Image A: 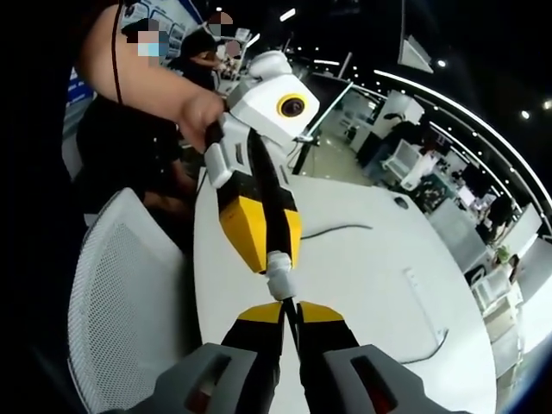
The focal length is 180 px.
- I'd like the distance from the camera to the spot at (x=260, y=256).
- 0.11 metres
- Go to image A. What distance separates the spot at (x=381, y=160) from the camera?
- 3.02 metres
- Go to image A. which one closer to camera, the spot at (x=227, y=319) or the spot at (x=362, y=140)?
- The spot at (x=227, y=319)
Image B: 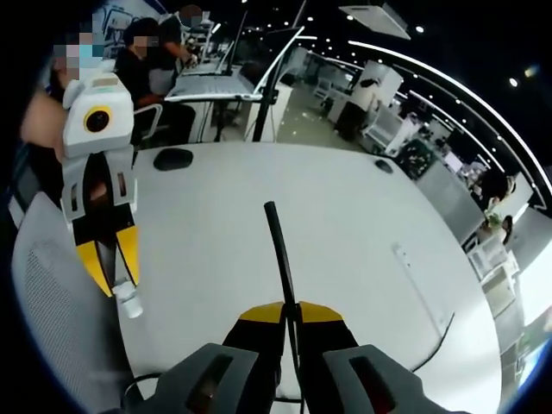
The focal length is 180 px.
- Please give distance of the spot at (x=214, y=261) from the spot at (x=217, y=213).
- 0.10 metres
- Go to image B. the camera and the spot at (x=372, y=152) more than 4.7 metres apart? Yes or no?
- No
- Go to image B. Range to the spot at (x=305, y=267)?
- 0.30 metres
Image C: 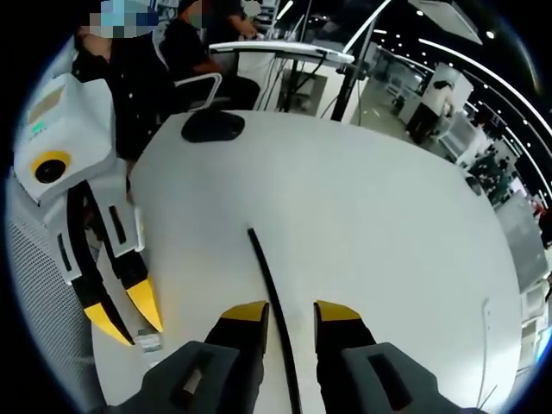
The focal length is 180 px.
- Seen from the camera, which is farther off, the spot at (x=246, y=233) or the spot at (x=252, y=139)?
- The spot at (x=252, y=139)
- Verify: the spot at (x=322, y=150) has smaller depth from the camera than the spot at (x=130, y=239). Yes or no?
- No
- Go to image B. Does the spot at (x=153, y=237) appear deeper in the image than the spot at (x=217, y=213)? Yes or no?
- No
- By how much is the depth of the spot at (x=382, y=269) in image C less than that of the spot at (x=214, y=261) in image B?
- 0.09 metres
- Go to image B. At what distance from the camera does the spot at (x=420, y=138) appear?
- 1.93 metres
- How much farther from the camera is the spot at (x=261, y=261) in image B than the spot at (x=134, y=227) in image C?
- 0.19 metres
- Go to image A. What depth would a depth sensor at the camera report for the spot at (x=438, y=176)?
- 1.95 metres
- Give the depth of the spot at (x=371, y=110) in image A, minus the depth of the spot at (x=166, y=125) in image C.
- 3.77 metres
